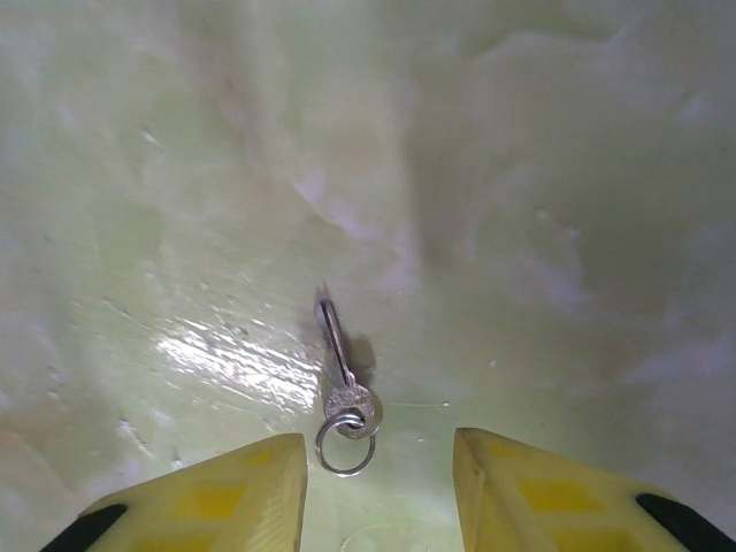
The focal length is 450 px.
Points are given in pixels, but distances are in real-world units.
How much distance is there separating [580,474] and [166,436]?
106mm

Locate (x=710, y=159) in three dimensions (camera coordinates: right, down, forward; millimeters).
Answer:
(68, -24, 89)

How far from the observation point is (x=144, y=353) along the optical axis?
0.123m

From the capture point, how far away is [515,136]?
0.096 metres

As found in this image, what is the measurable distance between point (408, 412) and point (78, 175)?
108mm

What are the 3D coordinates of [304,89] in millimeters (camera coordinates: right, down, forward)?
(-16, -44, 105)

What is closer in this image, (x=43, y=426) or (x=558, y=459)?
(x=558, y=459)

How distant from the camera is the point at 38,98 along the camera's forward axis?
0.120 metres

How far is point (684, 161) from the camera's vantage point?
3.55 inches

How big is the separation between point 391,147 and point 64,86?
0.296ft

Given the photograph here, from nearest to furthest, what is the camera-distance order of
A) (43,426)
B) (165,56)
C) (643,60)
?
(643,60)
(165,56)
(43,426)

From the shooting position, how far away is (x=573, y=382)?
0.100m

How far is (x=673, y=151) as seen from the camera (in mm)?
90

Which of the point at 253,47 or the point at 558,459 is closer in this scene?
the point at 558,459

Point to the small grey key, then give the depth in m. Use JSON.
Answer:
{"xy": [339, 366], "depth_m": 0.110}

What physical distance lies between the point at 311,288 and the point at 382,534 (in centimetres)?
6.6

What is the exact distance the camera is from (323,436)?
0.114m

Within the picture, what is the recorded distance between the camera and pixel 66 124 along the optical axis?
0.391 ft
